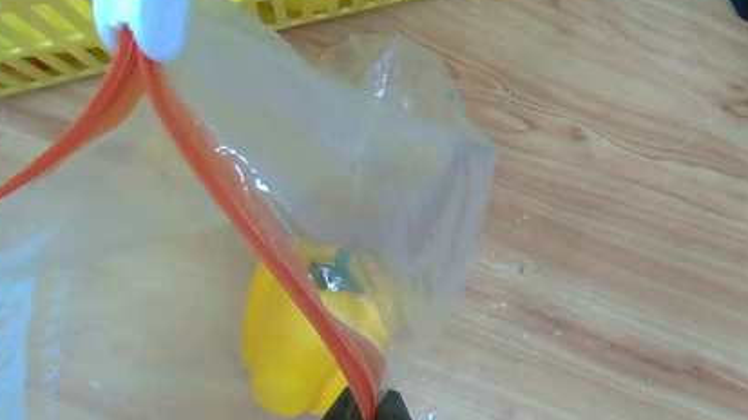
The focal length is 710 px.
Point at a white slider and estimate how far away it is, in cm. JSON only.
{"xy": [147, 2], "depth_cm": 11.0}
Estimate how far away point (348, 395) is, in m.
0.139
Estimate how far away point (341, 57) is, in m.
0.406
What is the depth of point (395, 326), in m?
0.390
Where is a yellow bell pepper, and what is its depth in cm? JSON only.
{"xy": [296, 379], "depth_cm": 33.2}
